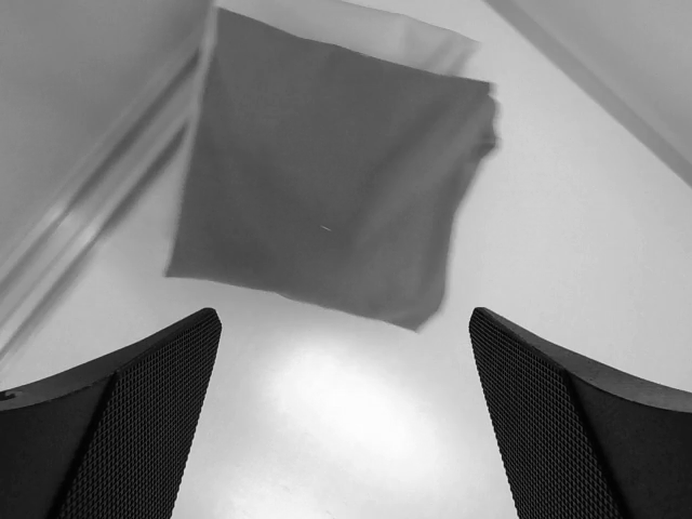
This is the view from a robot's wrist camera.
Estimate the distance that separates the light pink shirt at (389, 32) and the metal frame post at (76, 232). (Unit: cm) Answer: 28.4
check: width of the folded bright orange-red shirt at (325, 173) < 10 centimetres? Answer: No
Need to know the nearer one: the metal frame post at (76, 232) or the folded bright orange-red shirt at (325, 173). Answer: folded bright orange-red shirt
